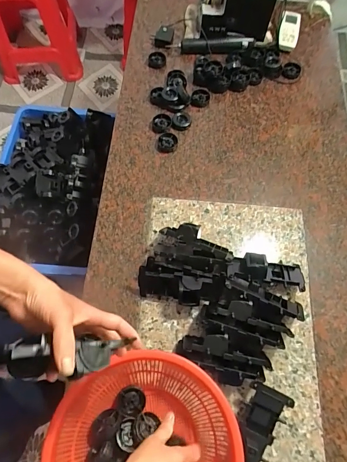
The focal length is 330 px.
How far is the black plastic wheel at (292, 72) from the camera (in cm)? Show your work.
Edge pixels: (281, 71), (301, 71)
Physical span ~ 5.4 cm
Span in the image = 301 - 281 = 20 px
Depth = focal length * physical span / span in the image = 330 * 5.4 / 20 = 89.1 cm
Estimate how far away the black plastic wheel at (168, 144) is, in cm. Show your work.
Edge pixels: (157, 143), (177, 143)
Physical span ~ 4.9 cm
Span in the image = 177 - 157 = 20 px
Depth = focal length * physical span / span in the image = 330 * 4.9 / 20 = 80.9 cm
